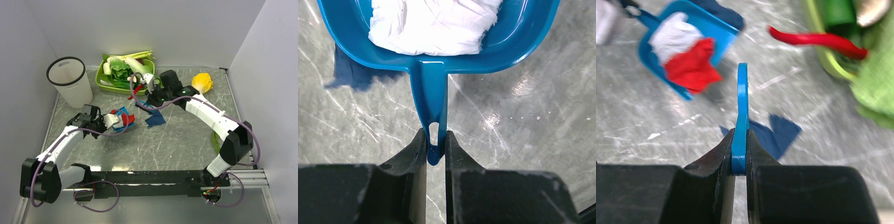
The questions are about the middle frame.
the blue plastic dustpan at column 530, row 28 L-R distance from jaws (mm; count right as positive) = 48
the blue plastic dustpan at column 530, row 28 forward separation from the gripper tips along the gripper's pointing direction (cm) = 1.0
